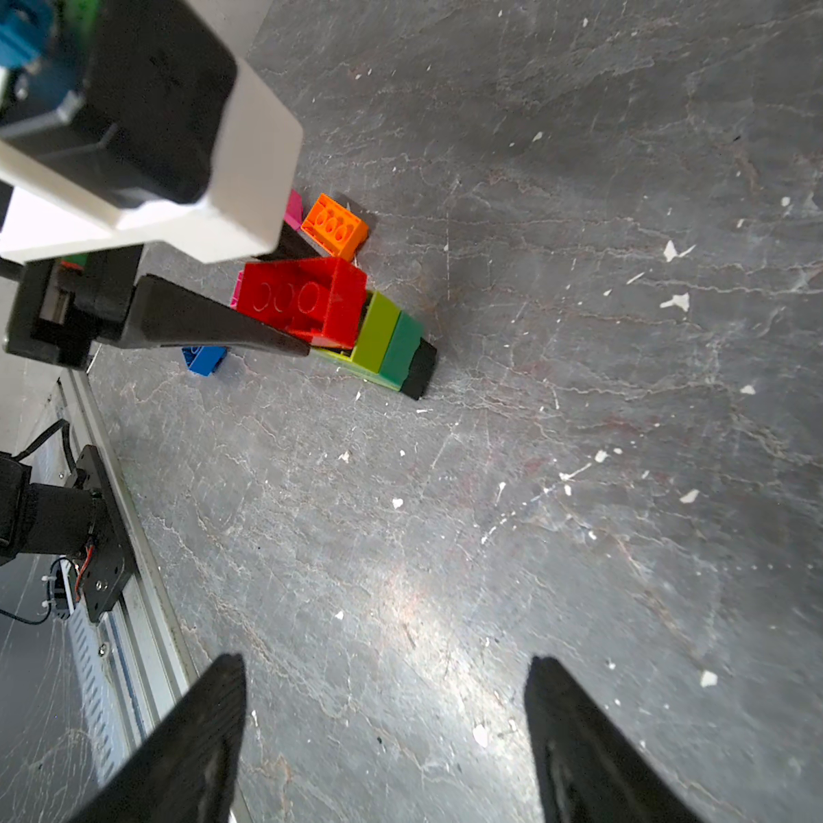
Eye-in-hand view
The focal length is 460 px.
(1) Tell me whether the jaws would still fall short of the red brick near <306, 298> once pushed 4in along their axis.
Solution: yes
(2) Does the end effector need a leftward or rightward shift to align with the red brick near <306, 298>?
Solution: left
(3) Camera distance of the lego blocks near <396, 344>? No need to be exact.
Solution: 9in
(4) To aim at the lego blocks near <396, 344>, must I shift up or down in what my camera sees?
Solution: up
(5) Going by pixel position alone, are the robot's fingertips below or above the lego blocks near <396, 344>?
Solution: below
